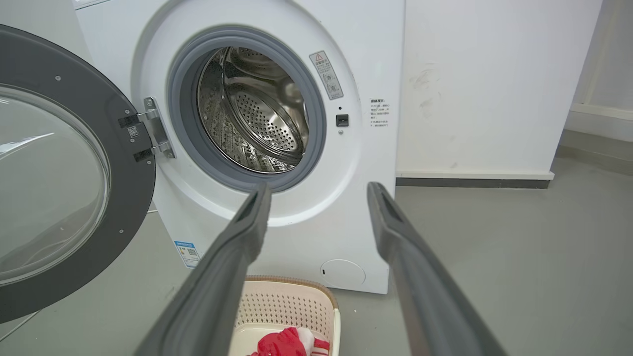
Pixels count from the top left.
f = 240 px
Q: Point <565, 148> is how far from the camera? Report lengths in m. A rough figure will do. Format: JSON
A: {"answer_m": 1.20}
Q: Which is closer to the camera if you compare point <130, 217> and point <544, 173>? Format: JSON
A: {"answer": "point <130, 217>"}
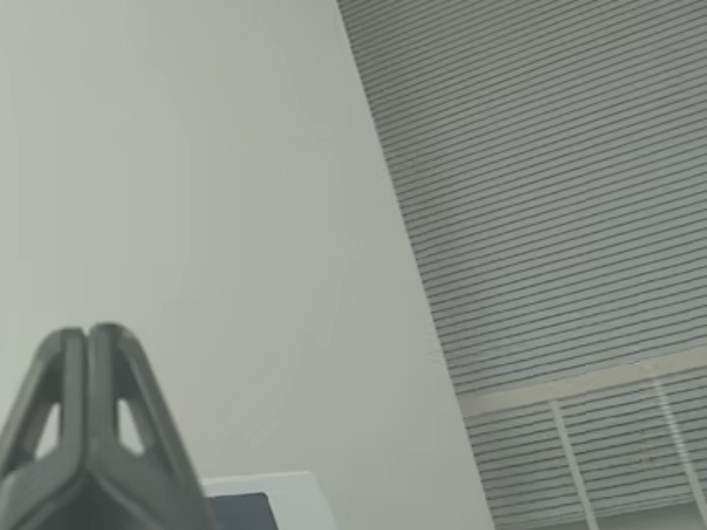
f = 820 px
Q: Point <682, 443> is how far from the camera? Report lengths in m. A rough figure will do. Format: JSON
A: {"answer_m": 1.81}
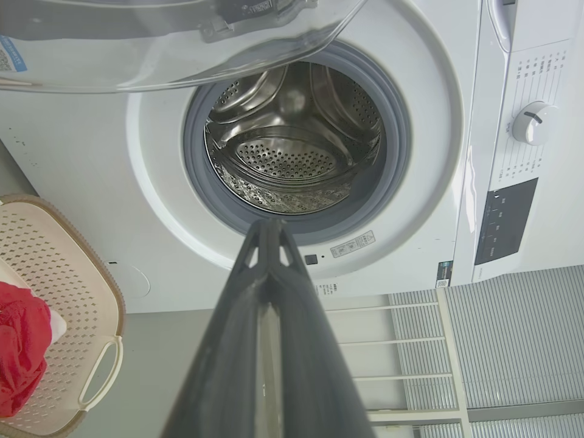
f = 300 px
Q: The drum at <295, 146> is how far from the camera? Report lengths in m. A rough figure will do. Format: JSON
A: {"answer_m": 0.85}
